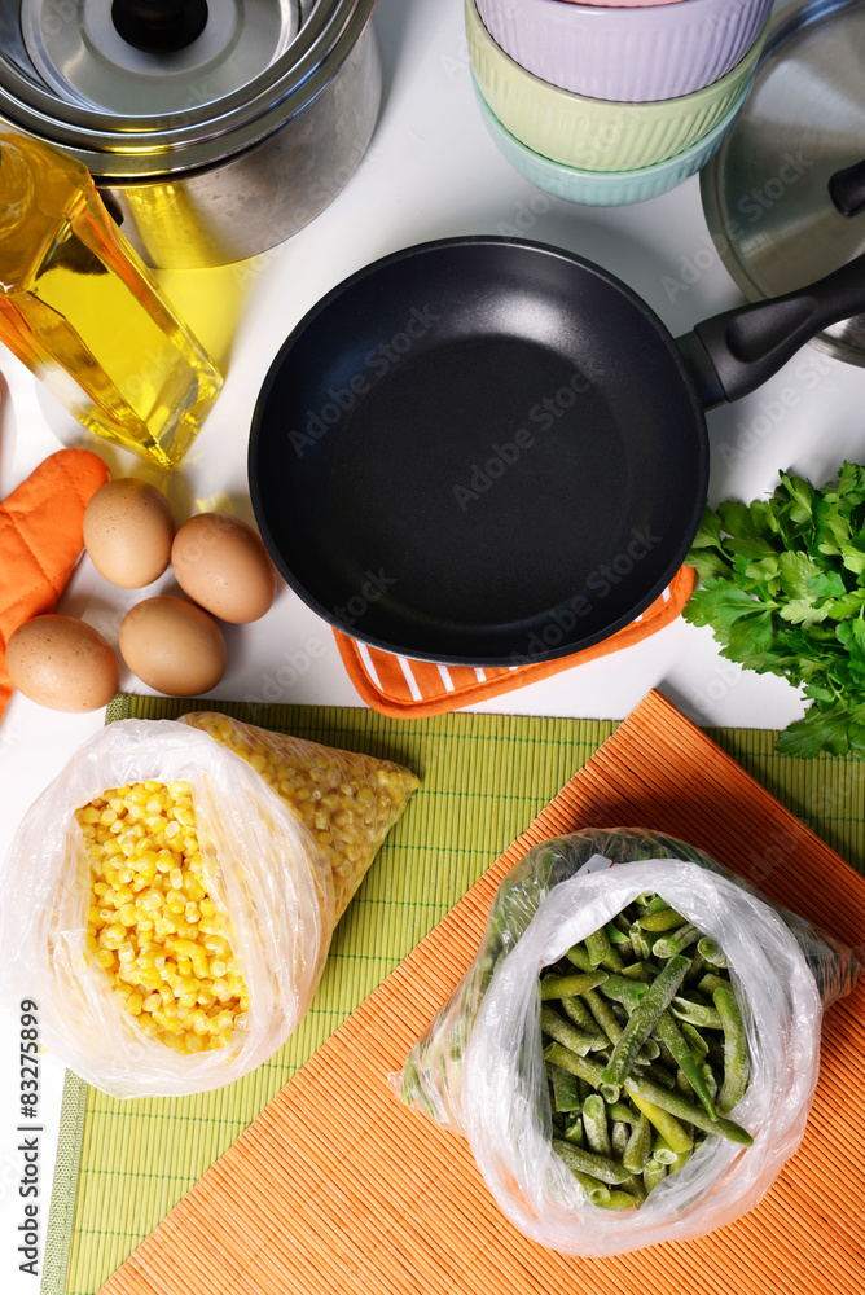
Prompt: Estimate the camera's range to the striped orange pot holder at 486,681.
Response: ~0.644 m

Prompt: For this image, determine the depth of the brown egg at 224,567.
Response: ~0.624 m

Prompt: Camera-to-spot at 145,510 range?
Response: ~0.631 m

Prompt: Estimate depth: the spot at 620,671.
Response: ~0.655 m

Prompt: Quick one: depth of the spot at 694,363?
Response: ~0.594 m

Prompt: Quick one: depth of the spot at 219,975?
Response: ~0.608 m

